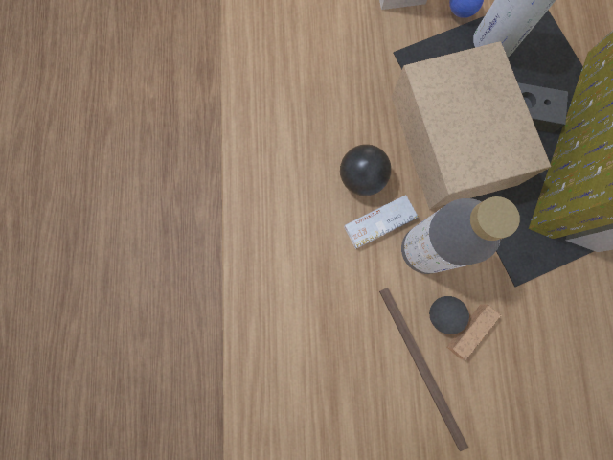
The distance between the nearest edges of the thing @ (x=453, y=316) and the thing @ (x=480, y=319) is 0.005 metres.
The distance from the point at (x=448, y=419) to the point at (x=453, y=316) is 0.111 metres.
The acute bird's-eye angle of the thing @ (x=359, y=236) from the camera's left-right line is 27 degrees.
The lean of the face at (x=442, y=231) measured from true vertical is 23 degrees.
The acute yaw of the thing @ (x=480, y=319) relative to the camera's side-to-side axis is 48 degrees.
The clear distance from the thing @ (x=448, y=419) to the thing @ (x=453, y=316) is 0.025 metres.
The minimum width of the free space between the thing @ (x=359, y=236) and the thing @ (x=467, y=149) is 0.019 metres.
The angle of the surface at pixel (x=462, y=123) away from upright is 90 degrees.
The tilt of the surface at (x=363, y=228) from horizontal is 0 degrees.
